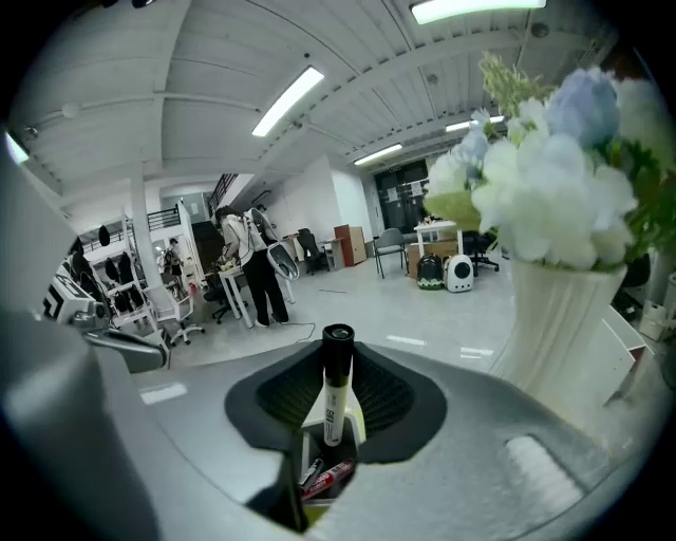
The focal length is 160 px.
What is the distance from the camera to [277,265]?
150.3 cm

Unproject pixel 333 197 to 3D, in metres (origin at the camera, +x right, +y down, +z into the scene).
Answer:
(-0.131, -1.595, 3.509)

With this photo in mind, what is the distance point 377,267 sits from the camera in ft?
9.66

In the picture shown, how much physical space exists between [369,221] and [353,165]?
1676 mm

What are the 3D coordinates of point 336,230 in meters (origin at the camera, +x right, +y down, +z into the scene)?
(-0.059, -0.827, 3.670)

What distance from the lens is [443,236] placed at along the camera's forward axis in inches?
129.09

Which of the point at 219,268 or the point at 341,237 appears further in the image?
the point at 341,237

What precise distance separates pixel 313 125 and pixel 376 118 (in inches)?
49.64

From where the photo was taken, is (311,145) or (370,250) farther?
(370,250)

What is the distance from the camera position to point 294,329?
1639 millimetres

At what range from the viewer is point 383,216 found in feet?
15.94

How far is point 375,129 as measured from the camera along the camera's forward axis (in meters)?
2.67

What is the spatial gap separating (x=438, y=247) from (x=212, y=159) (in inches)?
158.30

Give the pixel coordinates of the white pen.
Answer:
[331,408]

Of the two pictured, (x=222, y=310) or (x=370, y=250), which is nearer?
(x=222, y=310)

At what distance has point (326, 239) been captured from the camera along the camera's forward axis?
3946 mm

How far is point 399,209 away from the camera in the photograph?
14.767ft

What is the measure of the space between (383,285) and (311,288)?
128.6 cm
